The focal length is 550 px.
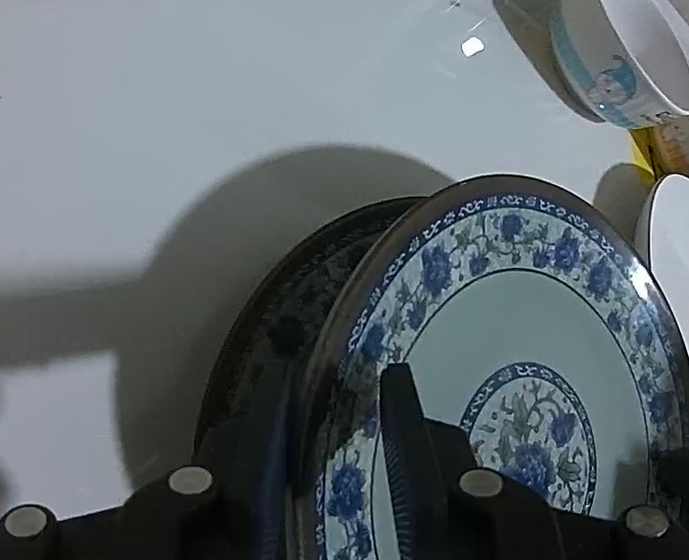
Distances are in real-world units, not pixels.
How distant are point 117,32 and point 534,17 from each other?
0.27 m

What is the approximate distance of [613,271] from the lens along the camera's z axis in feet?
0.66

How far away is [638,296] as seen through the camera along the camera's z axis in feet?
0.67

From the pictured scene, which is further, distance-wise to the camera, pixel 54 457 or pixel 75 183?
pixel 75 183

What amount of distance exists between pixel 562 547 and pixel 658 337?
17.8 cm

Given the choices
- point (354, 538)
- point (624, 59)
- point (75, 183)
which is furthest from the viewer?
point (624, 59)

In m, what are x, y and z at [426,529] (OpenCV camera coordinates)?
(0.012, 0.037, 0.075)

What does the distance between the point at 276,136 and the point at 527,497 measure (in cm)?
16.4

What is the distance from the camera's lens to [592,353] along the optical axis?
0.19 m

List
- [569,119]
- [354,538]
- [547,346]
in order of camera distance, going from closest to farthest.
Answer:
[354,538] < [547,346] < [569,119]

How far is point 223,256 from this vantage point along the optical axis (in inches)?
7.16

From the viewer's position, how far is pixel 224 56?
0.654ft

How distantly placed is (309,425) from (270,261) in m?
0.09

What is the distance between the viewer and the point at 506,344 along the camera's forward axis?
17.0 centimetres

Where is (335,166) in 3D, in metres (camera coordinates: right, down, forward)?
(-0.004, -0.045, 0.213)

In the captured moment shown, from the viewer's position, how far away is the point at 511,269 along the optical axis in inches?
6.81

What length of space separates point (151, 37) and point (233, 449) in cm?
16.4

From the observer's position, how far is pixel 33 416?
0.14 meters

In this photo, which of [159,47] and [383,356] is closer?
[383,356]

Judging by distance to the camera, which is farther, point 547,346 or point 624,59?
point 624,59

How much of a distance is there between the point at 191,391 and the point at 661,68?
36.0 centimetres

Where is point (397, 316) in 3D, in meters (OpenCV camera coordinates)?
(0.014, 0.010, 0.141)

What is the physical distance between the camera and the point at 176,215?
17.7cm
